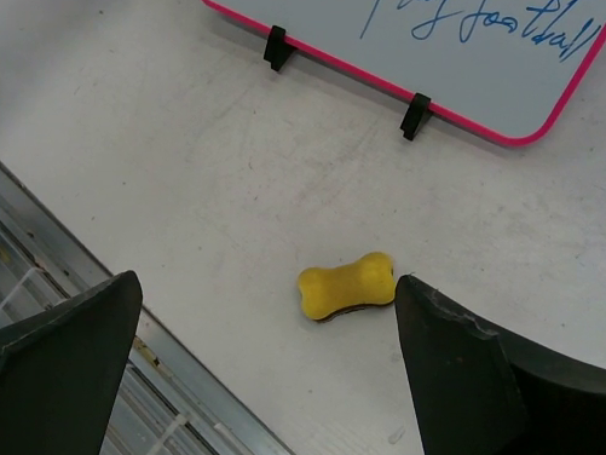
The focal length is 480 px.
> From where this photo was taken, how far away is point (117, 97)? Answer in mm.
Close to 501 mm.
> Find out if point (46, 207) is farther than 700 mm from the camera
No
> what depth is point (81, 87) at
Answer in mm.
About 520 mm.
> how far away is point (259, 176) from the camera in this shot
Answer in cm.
About 42.5 cm.
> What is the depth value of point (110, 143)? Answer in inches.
Close to 19.0 in.
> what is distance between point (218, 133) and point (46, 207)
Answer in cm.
Around 19.8 cm, point to point.
